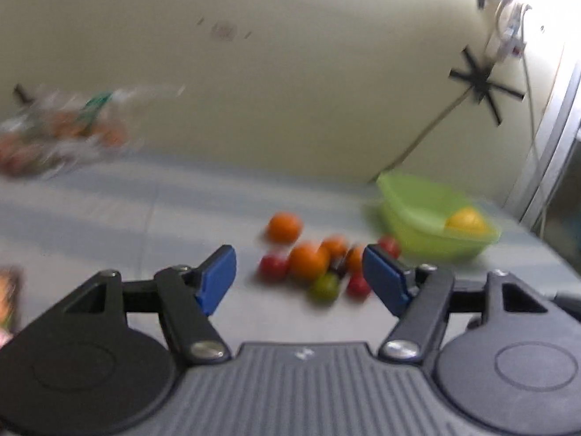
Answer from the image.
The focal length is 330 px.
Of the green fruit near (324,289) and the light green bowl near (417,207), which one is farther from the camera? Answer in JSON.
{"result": "light green bowl"}
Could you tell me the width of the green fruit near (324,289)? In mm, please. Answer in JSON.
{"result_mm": 32}
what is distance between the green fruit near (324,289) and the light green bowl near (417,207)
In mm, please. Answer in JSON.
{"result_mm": 320}
